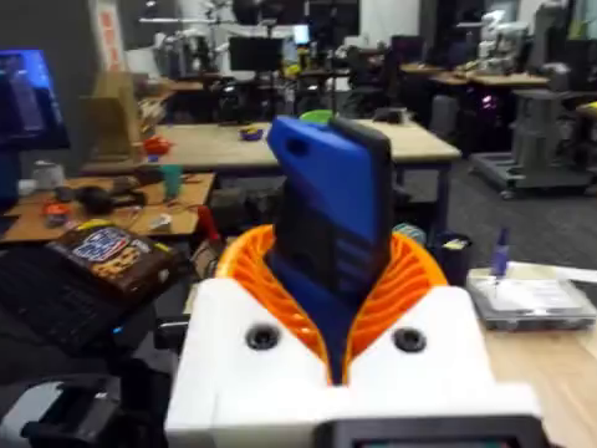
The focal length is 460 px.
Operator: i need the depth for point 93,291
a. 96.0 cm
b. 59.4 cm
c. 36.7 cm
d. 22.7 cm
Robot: a. 96.0 cm
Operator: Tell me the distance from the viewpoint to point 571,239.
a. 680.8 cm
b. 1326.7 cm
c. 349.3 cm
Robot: c. 349.3 cm
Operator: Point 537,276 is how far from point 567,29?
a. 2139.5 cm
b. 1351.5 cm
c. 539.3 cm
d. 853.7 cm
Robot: c. 539.3 cm
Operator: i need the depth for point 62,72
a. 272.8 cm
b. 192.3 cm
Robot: a. 272.8 cm
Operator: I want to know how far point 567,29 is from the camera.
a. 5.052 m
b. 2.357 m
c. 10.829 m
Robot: a. 5.052 m
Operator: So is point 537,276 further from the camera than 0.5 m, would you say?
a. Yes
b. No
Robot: a. Yes
